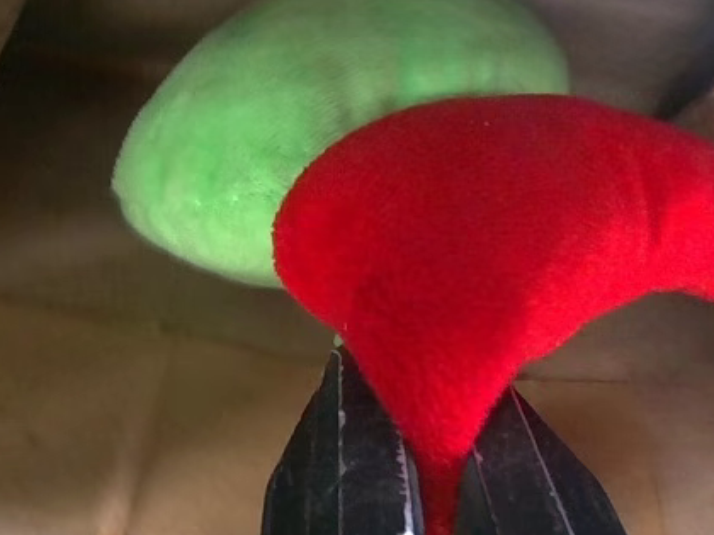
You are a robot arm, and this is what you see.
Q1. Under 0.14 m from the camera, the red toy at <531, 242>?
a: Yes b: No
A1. a

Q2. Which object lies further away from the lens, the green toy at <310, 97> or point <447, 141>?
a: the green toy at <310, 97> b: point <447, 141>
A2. a

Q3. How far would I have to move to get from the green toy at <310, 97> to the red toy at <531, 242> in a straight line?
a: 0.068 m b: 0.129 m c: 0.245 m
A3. a

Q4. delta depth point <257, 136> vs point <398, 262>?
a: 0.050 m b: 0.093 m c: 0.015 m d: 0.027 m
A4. a

